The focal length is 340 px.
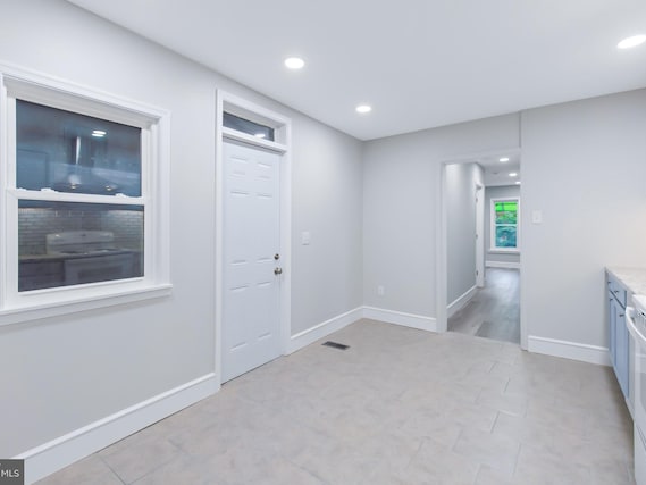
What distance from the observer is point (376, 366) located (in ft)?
10.8

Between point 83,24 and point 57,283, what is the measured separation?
59.9 inches

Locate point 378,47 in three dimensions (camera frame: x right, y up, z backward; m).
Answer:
(0.39, 1.37, -2.39)

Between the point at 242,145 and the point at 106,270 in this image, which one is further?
the point at 242,145

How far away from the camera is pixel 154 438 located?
2088 millimetres

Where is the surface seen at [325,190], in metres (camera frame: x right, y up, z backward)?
(0.02, 0.64, -4.14)

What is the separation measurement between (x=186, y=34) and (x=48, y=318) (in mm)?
1937

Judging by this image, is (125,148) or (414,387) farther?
(414,387)

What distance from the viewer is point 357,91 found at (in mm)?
3153

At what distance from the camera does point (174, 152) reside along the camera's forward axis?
2.39 meters

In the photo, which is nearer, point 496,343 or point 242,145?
point 242,145

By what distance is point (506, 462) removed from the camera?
1.96m

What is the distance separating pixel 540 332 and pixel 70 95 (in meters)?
4.50

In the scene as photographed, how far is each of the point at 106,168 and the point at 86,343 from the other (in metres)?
1.09

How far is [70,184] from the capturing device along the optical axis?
193cm

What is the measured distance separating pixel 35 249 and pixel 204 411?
1528 mm

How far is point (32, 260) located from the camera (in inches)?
70.5

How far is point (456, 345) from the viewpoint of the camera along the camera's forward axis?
3890 millimetres

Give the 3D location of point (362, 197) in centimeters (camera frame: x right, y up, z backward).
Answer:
(57, 66, -494)

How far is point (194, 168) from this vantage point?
8.28ft

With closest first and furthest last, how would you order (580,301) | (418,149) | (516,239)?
(580,301) < (418,149) < (516,239)

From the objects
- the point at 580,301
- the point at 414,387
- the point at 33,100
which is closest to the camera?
the point at 33,100

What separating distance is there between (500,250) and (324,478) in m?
10.4
